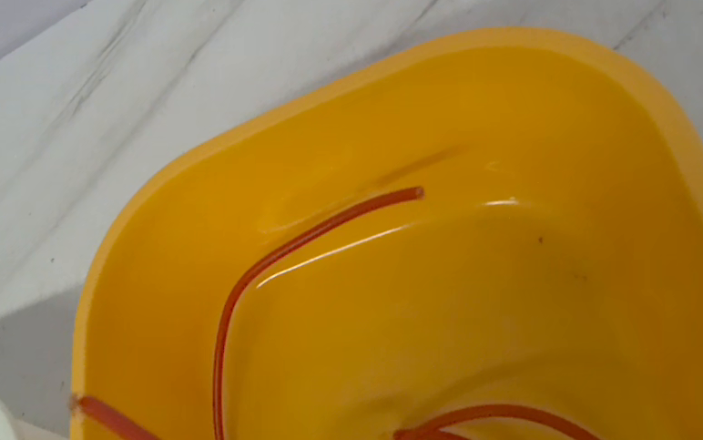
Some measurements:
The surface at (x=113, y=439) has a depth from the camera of 166 millimetres.
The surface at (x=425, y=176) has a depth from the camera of 202 millimetres.
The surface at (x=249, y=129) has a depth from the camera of 184 millimetres.
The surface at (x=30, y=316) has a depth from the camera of 273 millimetres.
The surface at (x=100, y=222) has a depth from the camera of 282 millimetres.
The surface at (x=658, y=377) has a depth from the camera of 175 millimetres.
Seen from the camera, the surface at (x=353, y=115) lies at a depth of 182 millimetres.
